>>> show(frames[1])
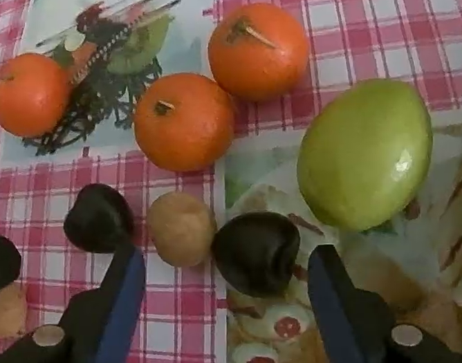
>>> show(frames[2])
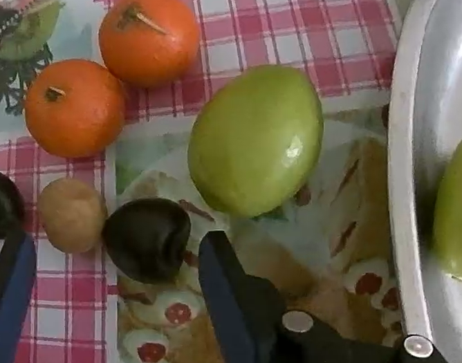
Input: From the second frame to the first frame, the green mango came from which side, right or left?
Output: left
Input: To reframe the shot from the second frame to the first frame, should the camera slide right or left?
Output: left
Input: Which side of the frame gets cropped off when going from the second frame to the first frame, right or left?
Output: right
